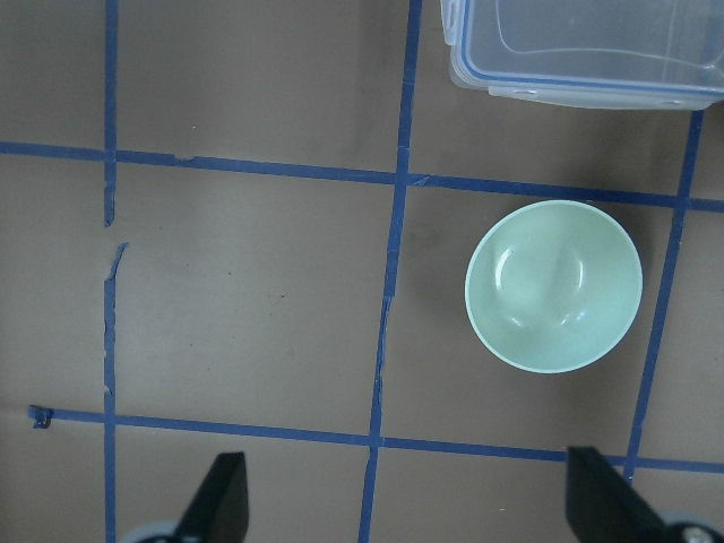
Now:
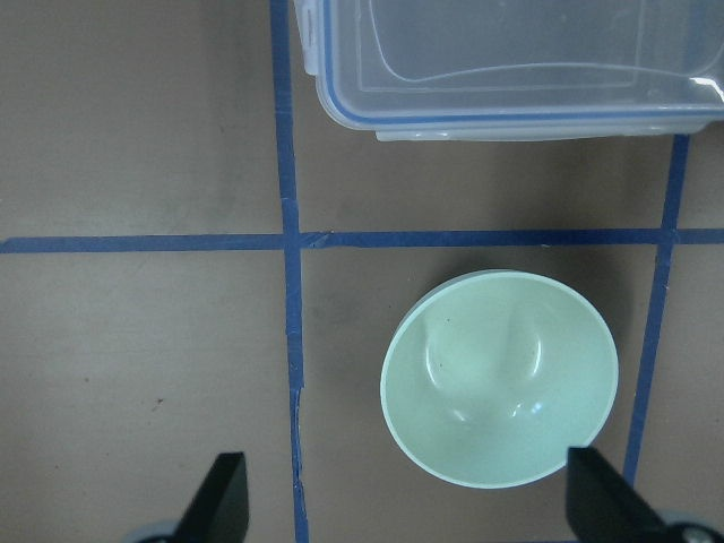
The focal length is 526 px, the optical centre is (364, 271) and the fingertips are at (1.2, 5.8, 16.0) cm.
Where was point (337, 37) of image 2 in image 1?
[472, 21]
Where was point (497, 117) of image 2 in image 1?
[572, 83]
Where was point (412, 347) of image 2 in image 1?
[485, 267]
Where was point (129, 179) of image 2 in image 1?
[289, 121]
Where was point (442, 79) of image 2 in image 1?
[538, 54]
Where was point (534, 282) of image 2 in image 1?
[584, 213]
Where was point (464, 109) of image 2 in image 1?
[550, 75]
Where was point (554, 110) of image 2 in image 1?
[611, 81]
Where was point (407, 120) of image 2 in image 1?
[512, 79]
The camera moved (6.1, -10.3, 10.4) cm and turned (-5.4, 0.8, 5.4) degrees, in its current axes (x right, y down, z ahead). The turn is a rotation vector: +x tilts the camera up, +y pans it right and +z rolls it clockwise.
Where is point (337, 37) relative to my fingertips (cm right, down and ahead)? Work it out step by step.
In image 1: (472, 21)
Lens distortion: small
With the camera's turn undone = (472, 21) rotated by (5.4, -0.8, -5.4) degrees = (442, -51)
Disparity in x = 442 - 337 = 105 px
Pixels from centre = 442 - 364 = 78 px
Depth = (focal length · move right - pixels from centre · move ahead) / disparity = (526 · 6.1 - 78 · 10.4) / 105 = (3208.6 - 811.2) / 105 = 2397.4 / 105 = 22.8 cm
Right of the camera = (x - centre x) · depth / focal length = (337 - 364) · 22.8 / 526 = -1.2 cm
Down from the camera = (y - centre y) · depth / focal length = (37 - 271) · 22.8 / 526 = -10.1 cm
From the fingertips = (right, down, depth) - fingertips = (-1.2, -10.1, 22.8) - (1.2, 5.8, 16.0) = (-2.4, -15.9, 6.8) cm
Between the fingers? no
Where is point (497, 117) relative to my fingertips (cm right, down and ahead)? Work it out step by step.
In image 1: (572, 83)
Lens distortion: small
With the camera's turn undone = (572, 83) rotated by (5.4, -0.8, -5.4) degrees = (550, 7)
Disparity in y = 7 - 117 = -110 px
Pixels from centre = 7 - 271 = -264 px
Depth = (focal length · move down - pixels from centre · move ahead) / disparity = (526 · (-10.3) - (-264) · 10.4) / (-110) = (-5417.8 - (-2745.6)) / (-110) = -2672.2 / (-110) = 24.3 cm
Right of the camera = (x - centre x) · depth / focal length = (497 - 364) · 24.3 / 526 = 6.1 cm
Down from the camera = (y - centre y) · depth / focal length = (117 - 271) · 24.3 / 526 = -7.1 cm
From the fingertips = (right, down, depth) - fingertips = (6.1, -7.1, 24.3) - (1.2, 5.8, 16.0) = (4.9, -12.9, 8.3) cm
Between the fingers? no
